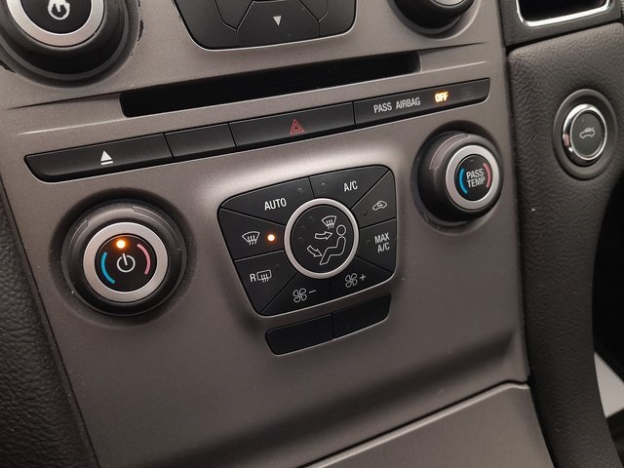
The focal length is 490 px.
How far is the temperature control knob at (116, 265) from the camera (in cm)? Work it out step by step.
Endpoints: (61, 258), (186, 258)
Physical size ≈ 4.9 cm
Size in pixels = 186 - 61 = 125 px
Depth = focal length · physical size / size in pixels = 490 · 4.9 / 125 = 19.2 cm
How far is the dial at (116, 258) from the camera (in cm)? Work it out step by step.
Endpoints: (61, 256), (187, 256)
Physical size ≈ 4.9 cm
Size in pixels = 187 - 61 = 126 px
Depth = focal length · physical size / size in pixels = 490 · 4.9 / 126 = 19.1 cm
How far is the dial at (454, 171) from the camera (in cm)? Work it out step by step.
Endpoints: (459, 131), (459, 221)
Physical size ≈ 4.4 cm
Size in pixels = 221 - 131 = 90 px
Depth = focal length · physical size / size in pixels = 490 · 4.4 / 90 = 24.0 cm
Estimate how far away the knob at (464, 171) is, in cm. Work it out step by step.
Endpoints: (460, 131), (460, 221)
Physical size ≈ 4.4 cm
Size in pixels = 221 - 131 = 90 px
Depth = focal length · physical size / size in pixels = 490 · 4.4 / 90 = 24.0 cm
